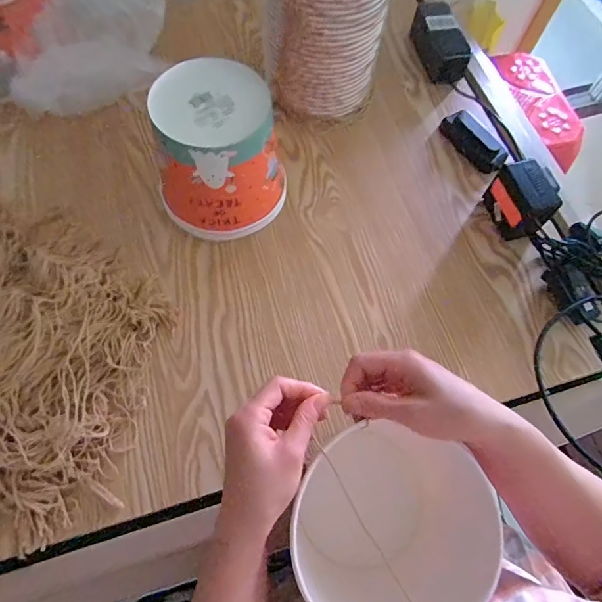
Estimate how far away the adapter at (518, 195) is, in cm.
55.3
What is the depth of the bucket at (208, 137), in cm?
50.6
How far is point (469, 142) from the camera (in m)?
0.61
